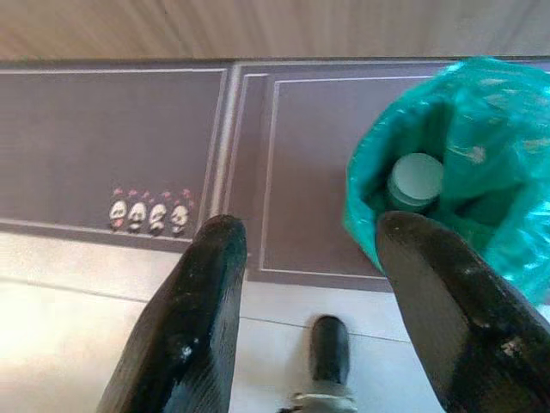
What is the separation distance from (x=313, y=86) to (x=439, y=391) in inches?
28.62

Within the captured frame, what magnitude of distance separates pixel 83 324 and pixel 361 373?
56.9 centimetres

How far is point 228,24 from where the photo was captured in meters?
0.64

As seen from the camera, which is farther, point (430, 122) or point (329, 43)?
point (329, 43)

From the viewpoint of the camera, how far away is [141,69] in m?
0.85

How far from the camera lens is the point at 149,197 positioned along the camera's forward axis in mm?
762

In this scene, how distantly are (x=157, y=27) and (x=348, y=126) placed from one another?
42.0 centimetres

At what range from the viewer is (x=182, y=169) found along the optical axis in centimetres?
76.2

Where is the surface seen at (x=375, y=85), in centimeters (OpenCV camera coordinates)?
(20.7, -24.0, 71.4)

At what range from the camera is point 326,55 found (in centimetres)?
71.3

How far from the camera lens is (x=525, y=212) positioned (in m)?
0.32

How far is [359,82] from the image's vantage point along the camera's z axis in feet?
2.37

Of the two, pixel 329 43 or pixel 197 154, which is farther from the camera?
pixel 197 154

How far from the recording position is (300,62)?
747 millimetres

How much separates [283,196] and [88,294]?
46.7cm

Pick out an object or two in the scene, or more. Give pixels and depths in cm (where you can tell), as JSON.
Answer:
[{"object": "teal bag", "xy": [465, 163], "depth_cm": 40.6}, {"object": "grey mat", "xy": [326, 172]}]

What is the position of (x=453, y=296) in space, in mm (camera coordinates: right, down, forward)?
(33, 18, 65)

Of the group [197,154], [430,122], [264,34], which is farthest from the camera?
[197,154]
